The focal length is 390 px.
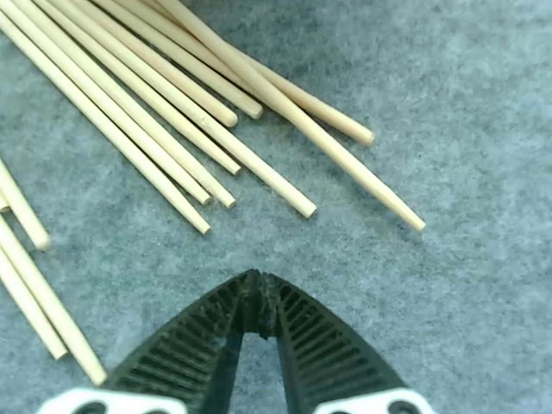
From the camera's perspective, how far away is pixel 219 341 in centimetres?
9.4

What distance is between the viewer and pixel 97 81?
154 millimetres

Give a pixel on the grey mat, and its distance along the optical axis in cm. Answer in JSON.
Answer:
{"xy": [448, 129], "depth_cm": 14.4}

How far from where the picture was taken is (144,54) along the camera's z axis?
154 millimetres

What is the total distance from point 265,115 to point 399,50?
57 mm

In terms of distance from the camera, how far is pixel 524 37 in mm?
148

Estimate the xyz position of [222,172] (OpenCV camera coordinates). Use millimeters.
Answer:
(-24, -13, 147)

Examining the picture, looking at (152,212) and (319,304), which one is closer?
(319,304)

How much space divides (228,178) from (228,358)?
0.229 ft

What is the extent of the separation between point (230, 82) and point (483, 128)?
3.80 inches

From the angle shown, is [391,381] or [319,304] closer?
[391,381]

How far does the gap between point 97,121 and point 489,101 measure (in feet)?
0.487

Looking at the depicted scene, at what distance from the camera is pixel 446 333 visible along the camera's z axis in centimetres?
13.2

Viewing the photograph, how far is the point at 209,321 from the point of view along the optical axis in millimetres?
101

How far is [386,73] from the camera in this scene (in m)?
0.149

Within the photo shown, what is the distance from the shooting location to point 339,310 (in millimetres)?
137

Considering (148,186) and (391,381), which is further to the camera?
(148,186)

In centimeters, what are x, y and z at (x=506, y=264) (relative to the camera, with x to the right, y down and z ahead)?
(7.6, 2.0, 13.5)
